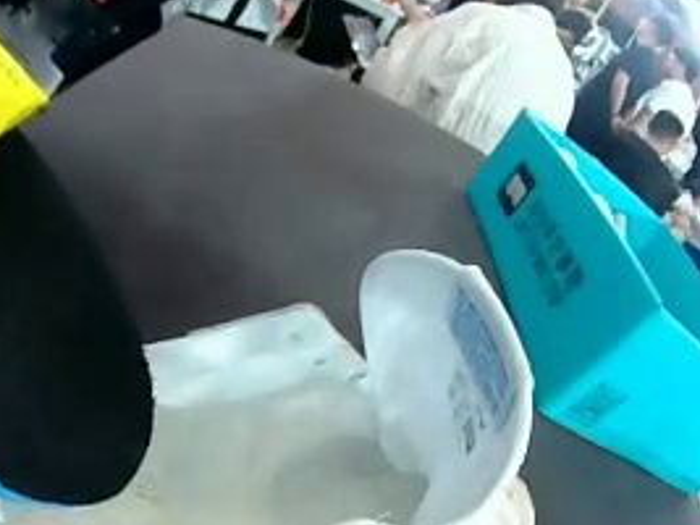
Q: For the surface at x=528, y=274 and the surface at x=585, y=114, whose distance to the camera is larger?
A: The surface at x=585, y=114.
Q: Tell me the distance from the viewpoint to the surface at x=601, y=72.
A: Approximately 161.4 inches.
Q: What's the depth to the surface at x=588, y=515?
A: Approximately 14.9 inches.
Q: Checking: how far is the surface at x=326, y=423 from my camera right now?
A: Approximately 7.3 inches.
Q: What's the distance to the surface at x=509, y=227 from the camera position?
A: Approximately 23.2 inches.
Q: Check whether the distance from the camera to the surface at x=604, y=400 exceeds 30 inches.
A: No.
